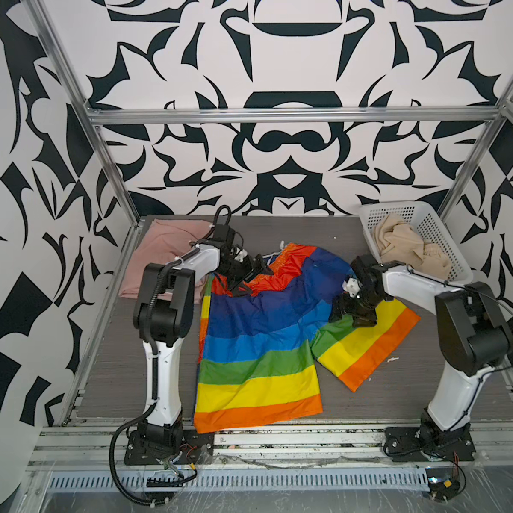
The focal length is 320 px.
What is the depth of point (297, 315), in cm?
95.5
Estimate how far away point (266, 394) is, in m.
0.82
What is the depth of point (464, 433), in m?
0.66
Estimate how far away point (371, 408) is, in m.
0.82
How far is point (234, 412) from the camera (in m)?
0.80
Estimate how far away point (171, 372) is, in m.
0.62
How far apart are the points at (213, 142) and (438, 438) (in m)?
0.99
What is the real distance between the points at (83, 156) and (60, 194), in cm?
20.6
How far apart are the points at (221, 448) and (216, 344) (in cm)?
25.1
